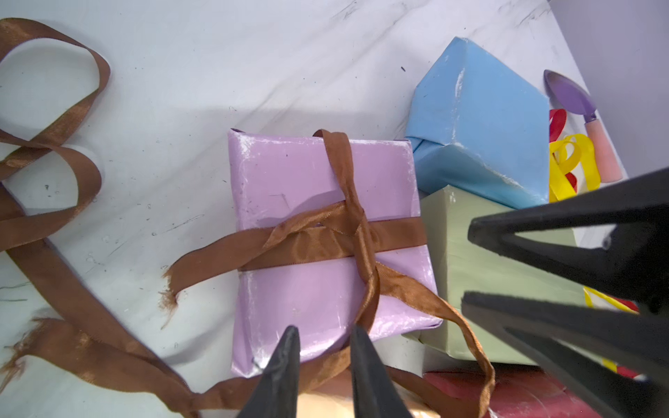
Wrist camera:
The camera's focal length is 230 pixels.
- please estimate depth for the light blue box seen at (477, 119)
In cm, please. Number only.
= 22.2
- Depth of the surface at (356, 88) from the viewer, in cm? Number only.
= 28.5
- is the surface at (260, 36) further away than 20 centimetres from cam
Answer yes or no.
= yes
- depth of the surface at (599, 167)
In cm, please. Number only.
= 39.9
